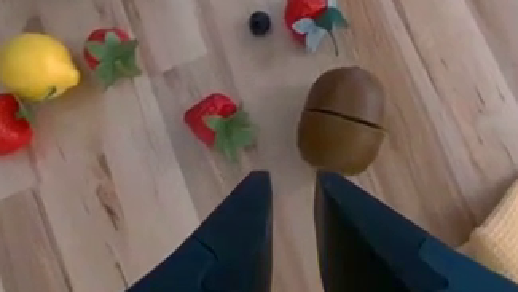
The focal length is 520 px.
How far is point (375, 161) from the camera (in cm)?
33.7
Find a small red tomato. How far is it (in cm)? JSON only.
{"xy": [0, 125], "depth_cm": 32.2}
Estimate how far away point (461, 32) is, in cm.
35.5
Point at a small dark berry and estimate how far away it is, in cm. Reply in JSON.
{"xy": [259, 19], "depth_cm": 34.8}
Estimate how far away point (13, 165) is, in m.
0.346
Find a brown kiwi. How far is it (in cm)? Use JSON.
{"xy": [340, 136], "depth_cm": 29.6}
